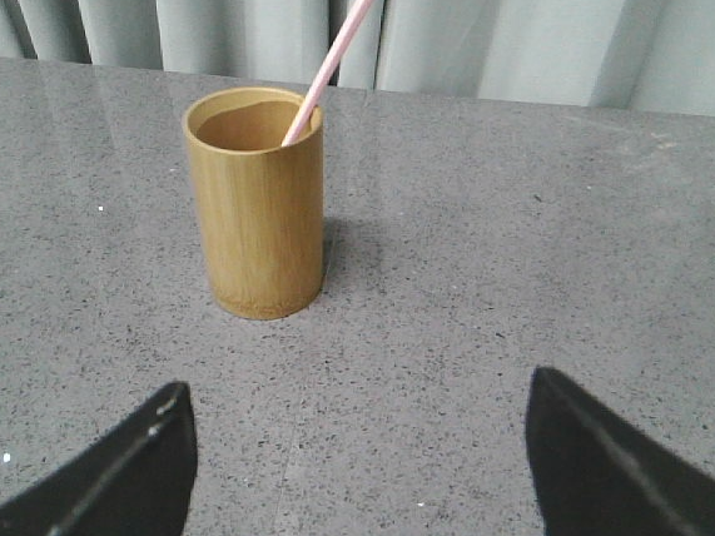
[request] Which one is closer to the lens, the spot at pixel <547, 505> or the spot at pixel <336, 294>, in this image?
[reply] spot at pixel <547, 505>
[request] What's the depth to the spot at pixel <612, 365> in centimetres? Number only.
[reply] 39.7
[request] Is the spot at pixel <205, 463> in excess of 58 cm from the lens? (Y/N)
[reply] N
[request] Given 10 cm, is the spot at pixel <617, 481> nearer the camera than that? (Y/N)
[reply] Y
[request] Estimate the real-world distance between the spot at pixel <428, 397> and the spot at pixel <78, 403>. (in centimetres) Number only.
[reply] 20.2
[request] Let me know the depth of the spot at pixel <78, 403>. (in centimetres) Number only.
[reply] 35.6
[request] Measure how far the spot at pixel <547, 505> and the spot at pixel <205, 463> are from each other. (in centimetres) Number only.
[reply] 25.9
